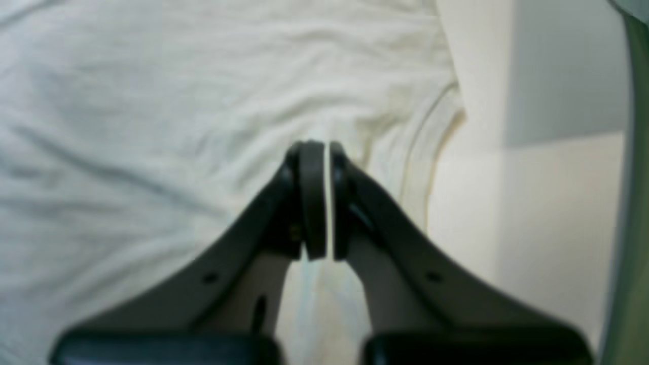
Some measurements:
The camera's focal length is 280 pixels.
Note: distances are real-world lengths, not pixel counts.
Query: What distance separates pixel column 507, row 190 from pixel column 113, row 268?
Result: It's about 28.2 cm.
Query: Looking at this photo, what's the depth of pixel column 619, row 205?
Result: 20.2 cm from the camera.
Query: Distance between pixel column 612, row 41 and pixel column 619, row 205 please
Result: Close to 14.1 cm.
Query: How far back from the lens is pixel column 190, row 94?
Result: Roughly 21.0 cm from the viewpoint.
Query: In the actual world, pixel column 190, row 94 is how far from pixel column 456, row 236?
Result: Somewhere around 22.2 cm.
Query: How far does the camera sit from pixel column 90, row 194?
Result: I'd estimate 19.4 cm.
